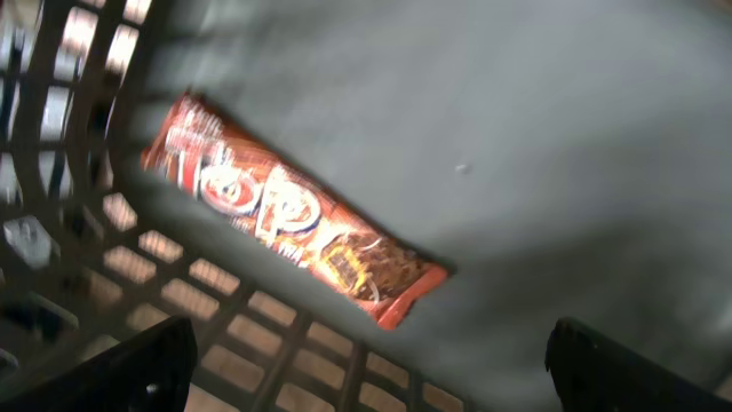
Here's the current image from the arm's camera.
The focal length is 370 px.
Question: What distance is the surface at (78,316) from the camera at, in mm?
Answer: Somewhere near 150 millimetres.

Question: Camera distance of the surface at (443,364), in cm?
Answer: I'd estimate 22.2 centimetres.

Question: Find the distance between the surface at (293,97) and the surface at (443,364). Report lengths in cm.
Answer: Around 17.7 centimetres, point to point.

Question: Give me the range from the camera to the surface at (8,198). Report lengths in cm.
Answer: Around 15.5 centimetres.

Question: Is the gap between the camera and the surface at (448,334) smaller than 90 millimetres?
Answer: No.

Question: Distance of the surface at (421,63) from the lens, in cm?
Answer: Somewhere near 19.2 centimetres.

